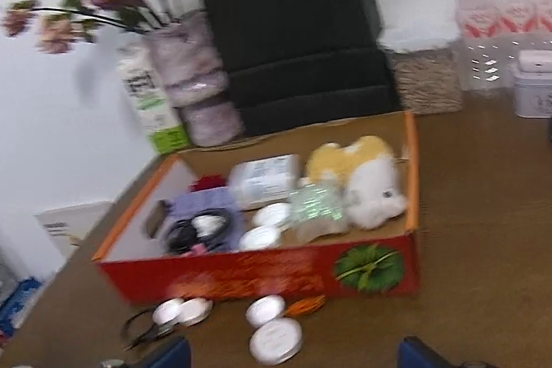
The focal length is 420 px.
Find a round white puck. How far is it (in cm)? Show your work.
Pixel: (274, 342)
Edges: (253, 354), (300, 328)
Size in the image = √((300 - 253)² + (354 - 328)²) = 54 px
True size ≈ 4.6 cm
Depth = focal length × true size / size in the image = 420 × 4.6 / 54 = 35.8 cm
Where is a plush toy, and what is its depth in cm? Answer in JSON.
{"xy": [362, 166], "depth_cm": 43.8}
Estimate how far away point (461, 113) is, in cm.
57.8
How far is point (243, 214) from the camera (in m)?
0.520
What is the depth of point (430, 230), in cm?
40.7
